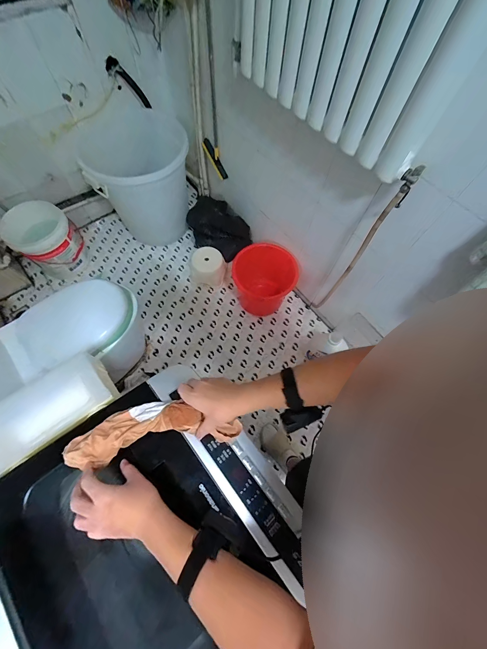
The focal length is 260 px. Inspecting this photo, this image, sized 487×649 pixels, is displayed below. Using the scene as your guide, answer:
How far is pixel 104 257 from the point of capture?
1698 mm

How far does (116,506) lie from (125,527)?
32 mm

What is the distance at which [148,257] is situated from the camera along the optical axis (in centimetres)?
171.0

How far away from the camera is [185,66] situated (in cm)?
123.0

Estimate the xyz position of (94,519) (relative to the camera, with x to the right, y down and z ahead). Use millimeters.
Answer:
(-218, 284, 383)

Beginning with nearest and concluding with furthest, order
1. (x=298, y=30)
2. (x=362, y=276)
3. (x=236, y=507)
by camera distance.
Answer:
(x=236, y=507) < (x=298, y=30) < (x=362, y=276)

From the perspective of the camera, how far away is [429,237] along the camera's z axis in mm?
800

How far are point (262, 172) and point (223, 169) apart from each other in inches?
15.21

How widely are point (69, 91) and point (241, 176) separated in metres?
0.904

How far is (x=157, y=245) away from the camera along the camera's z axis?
1725 millimetres

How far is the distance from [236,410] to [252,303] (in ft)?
3.884

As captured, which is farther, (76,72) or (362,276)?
(76,72)

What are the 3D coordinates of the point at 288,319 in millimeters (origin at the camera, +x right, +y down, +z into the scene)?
(268, -32, 1559)

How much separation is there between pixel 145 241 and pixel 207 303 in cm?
60.6

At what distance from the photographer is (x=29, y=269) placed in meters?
1.642

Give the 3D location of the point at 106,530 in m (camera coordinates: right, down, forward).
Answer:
(-0.202, 0.304, 0.389)

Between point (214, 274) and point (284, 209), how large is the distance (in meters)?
0.548

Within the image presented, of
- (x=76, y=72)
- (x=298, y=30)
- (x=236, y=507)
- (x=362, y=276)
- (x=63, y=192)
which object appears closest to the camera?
(x=236, y=507)

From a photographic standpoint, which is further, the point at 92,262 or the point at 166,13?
the point at 92,262

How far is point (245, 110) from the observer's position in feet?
3.519

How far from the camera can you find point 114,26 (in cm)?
120.8

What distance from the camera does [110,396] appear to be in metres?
0.571

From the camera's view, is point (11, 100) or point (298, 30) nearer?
point (298, 30)
